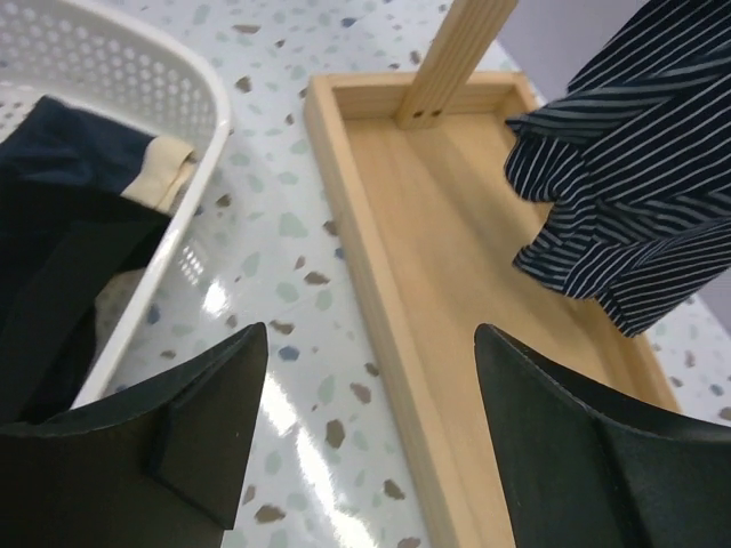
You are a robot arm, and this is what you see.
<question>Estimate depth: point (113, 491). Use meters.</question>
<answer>Point (113, 491) sits about 0.063 meters away.</answer>
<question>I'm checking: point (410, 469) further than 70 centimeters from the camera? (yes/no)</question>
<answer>No</answer>
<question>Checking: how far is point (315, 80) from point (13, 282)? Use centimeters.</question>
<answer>27.5 centimeters</answer>
